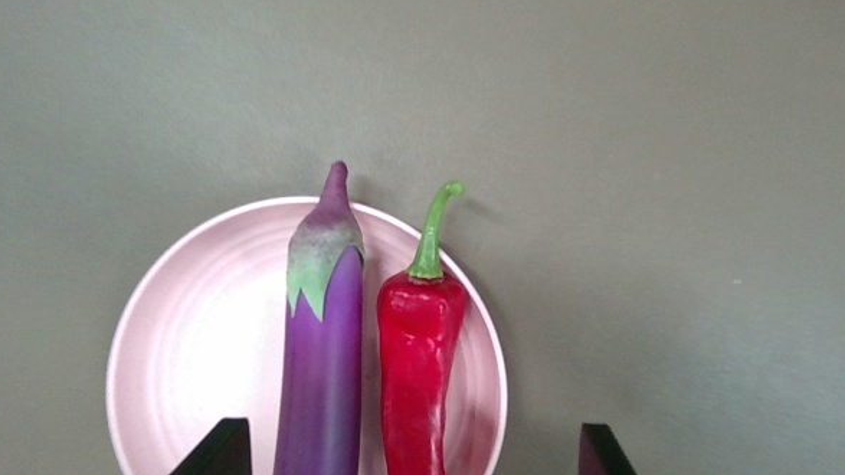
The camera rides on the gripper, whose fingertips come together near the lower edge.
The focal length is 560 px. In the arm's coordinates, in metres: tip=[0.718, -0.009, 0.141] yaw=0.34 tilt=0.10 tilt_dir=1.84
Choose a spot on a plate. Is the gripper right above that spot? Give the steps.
Plate: at (202, 337)
Where the gripper would land: (427, 380)
Error right in the picture ≈ -0.121 m
Error up in the picture ≈ 0.016 m
Picture right, in the arm's axes = (cos(yaw), sin(yaw)) = (cos(0.34), sin(0.34)) = (0.943, 0.333)
Picture up, in the arm's axes = (-sin(yaw), cos(yaw)) = (-0.333, 0.943)
Move = error right × picture right + error up × picture up = -0.121 × (0.943, 0.333) + 0.016 × (-0.333, 0.943) = (-0.119, -0.025) m
New position = tip + move = (0.718, -0.009) + (-0.119, -0.025) = (0.599, -0.034) m
Length of the move = √((-0.119)² + (-0.025)²) = 0.122 m
Lined up (within 0.02 m)? 0.122 ≥ 0.02, so no
